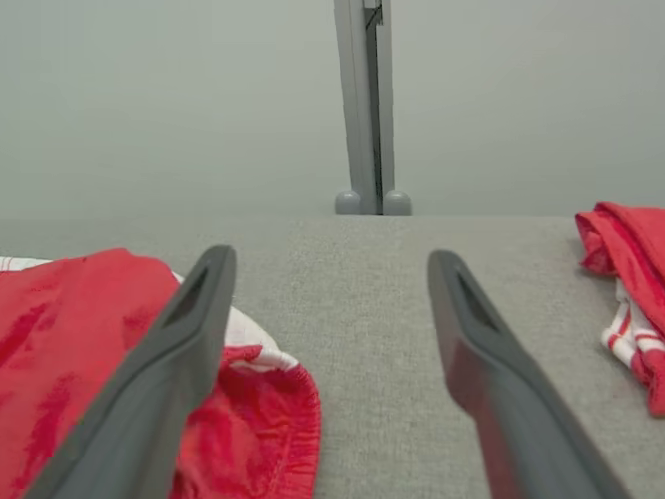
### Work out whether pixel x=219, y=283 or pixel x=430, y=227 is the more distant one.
Pixel x=430, y=227

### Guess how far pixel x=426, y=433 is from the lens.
Roughly 0.219 meters

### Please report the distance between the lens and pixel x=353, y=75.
Roughly 0.621 meters

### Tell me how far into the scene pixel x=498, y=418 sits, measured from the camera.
Roughly 0.072 meters

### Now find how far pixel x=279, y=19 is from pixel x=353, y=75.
Roughly 0.113 meters

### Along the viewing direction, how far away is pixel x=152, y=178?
Roughly 0.767 meters

